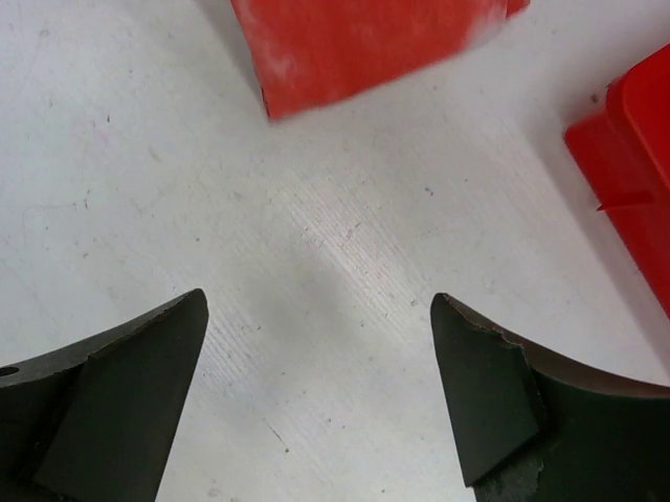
What's the left-right separation from the fingertips to the trousers at (356, 43)? Answer in meters.
Answer:
0.018m to the right
Along the approach vector, what's the offset from the TCP to the trousers at (356, 43)? Answer in meters.
Answer:
about 0.183m
